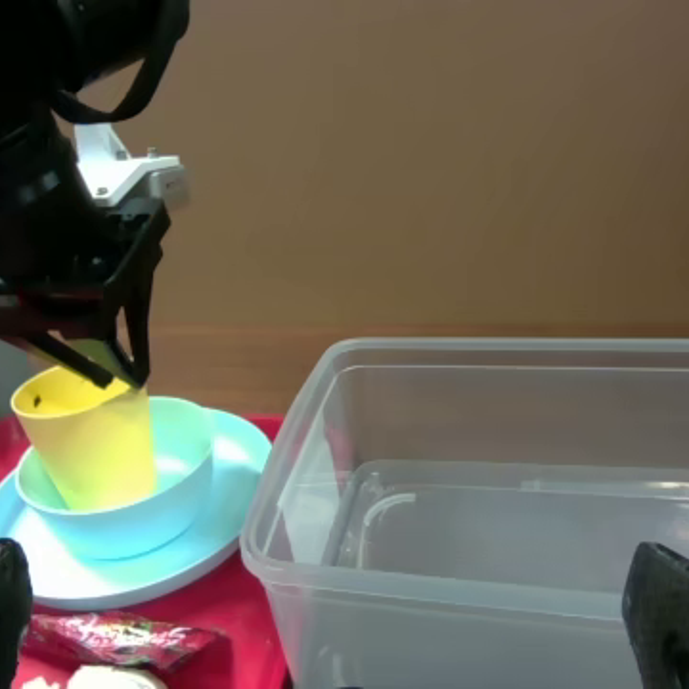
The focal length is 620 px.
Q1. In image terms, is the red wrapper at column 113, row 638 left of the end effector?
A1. yes

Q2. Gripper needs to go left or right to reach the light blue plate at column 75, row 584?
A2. left

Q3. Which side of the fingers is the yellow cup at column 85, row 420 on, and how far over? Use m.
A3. left by 0.133 metres

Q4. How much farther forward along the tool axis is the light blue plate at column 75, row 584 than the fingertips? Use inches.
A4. about 6.8 inches

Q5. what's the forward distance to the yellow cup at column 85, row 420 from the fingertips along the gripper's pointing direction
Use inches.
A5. about 8.5 inches

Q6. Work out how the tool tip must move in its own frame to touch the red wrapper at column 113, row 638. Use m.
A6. left by 0.101 metres, down by 0.175 metres and forward by 0.133 metres

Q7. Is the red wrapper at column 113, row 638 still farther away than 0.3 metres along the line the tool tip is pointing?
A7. no

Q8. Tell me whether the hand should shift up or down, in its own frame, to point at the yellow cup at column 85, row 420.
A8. down

